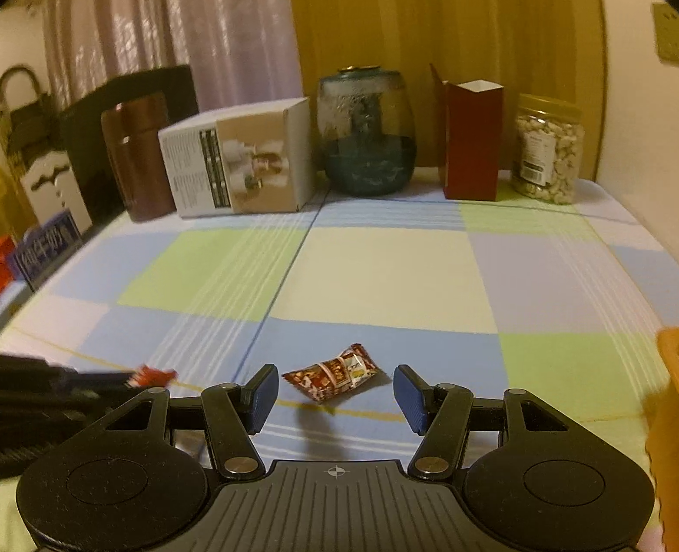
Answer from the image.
the surface at x=577, y=290 distance from the surface at x=425, y=229 ... 0.163 m
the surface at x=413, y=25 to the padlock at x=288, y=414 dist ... not found
nearest pick (the brown-and-white snack packet, the surface at x=314, y=40) ... the brown-and-white snack packet
